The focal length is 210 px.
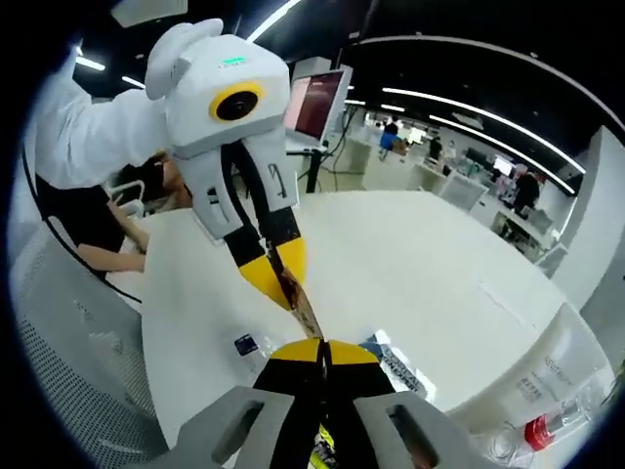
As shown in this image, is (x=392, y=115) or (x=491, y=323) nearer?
(x=491, y=323)

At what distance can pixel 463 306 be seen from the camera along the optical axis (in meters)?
0.306

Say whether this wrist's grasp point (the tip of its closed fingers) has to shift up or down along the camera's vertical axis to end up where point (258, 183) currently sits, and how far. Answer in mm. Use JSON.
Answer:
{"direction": "up", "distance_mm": 97}

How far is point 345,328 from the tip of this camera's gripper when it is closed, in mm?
124

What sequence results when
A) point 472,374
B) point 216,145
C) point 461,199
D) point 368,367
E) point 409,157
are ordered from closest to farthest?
1. point 368,367
2. point 216,145
3. point 472,374
4. point 461,199
5. point 409,157

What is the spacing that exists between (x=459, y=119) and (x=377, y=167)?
2822mm

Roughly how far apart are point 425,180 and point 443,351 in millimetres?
2625

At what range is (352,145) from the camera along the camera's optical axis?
3.390 m

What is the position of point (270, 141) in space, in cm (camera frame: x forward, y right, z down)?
(13.2, -4.0, -7.3)

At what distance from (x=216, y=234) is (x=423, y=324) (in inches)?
11.28

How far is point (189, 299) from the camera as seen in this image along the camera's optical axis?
0.220 metres

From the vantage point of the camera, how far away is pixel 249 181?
0.444 ft

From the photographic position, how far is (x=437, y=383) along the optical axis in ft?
0.595

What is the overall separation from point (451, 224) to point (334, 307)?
61.6cm

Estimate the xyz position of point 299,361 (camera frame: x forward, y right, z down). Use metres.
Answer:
(0.079, -0.011, 0.051)

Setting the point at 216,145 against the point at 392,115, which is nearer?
the point at 216,145

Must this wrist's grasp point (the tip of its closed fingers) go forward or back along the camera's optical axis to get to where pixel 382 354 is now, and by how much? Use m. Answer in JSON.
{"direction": "forward", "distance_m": 0.081}

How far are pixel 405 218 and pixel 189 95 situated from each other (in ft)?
1.988

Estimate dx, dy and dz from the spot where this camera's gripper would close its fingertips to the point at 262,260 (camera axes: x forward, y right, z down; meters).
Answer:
(0.002, -0.052, -0.044)

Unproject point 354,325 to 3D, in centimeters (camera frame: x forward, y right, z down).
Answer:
(24.6, 3.8, 10.5)

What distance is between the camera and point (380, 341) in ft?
0.735

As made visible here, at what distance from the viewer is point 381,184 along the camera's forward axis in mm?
2831

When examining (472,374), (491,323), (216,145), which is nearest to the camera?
(216,145)

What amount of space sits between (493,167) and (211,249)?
4.801m

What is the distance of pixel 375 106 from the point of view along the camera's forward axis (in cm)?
405.1

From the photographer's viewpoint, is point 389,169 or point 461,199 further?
point 389,169

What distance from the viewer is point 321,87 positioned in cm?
49.1
